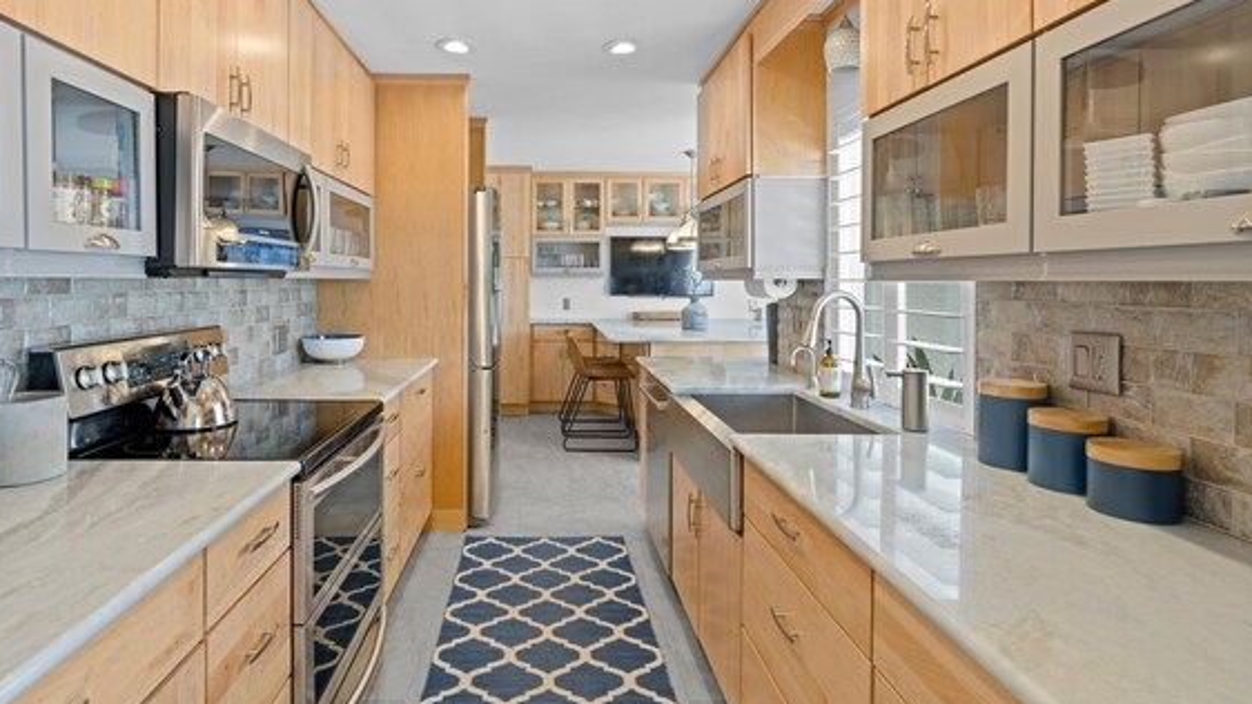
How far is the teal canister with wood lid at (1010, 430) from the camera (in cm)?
149.1
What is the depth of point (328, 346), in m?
3.25
